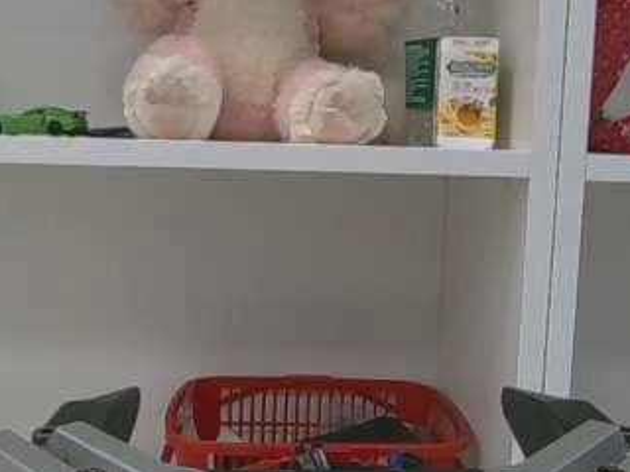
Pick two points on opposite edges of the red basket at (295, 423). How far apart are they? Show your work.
Real span ~ 25.7 cm
Edges: (163, 427), (464, 420)
Apparent span = sqrt((464 - 163)**2 + (427 - 420)**2) = 301 px
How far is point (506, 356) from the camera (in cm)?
56.3
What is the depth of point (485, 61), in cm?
55.0
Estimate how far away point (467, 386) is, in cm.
66.5
